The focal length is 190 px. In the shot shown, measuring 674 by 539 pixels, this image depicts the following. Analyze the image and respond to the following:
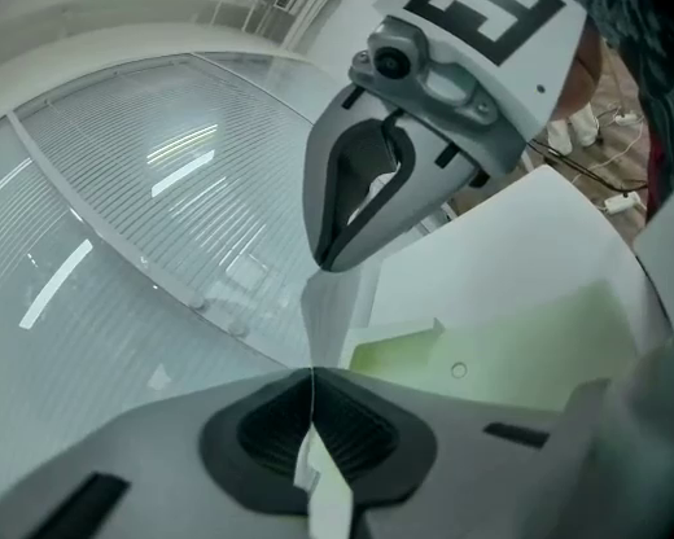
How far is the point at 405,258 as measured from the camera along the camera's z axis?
23.28 inches

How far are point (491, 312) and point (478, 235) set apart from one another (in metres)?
0.19

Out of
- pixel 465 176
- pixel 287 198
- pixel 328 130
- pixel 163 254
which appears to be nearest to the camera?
pixel 465 176

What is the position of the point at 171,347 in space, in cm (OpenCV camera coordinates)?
(-30.8, 15.1, 27.6)

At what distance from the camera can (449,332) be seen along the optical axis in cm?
32.2

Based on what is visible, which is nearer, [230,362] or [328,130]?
[328,130]

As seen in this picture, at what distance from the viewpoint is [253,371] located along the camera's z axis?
0.36 m

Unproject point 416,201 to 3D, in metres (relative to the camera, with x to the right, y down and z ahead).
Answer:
(0.041, -0.035, 0.094)

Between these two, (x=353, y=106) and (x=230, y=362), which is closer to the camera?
(x=353, y=106)

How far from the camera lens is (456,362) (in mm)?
279

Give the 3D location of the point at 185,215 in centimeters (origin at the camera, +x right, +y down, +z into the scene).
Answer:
(-34.8, -12.8, 36.6)

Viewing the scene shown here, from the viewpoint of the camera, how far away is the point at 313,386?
97mm

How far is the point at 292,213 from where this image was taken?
56.2cm

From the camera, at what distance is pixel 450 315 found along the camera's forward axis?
34.7 cm

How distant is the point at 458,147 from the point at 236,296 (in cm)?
43.3

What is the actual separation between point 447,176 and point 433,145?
18 millimetres

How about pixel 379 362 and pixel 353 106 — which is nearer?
pixel 353 106

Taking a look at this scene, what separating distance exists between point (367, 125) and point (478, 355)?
336mm

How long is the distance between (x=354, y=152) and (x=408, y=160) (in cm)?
4.0

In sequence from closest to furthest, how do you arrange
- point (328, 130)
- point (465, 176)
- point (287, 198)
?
point (465, 176)
point (328, 130)
point (287, 198)

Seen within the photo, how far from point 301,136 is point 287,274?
657 mm

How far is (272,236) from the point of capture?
1.622 ft

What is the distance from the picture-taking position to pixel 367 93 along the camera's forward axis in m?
0.10
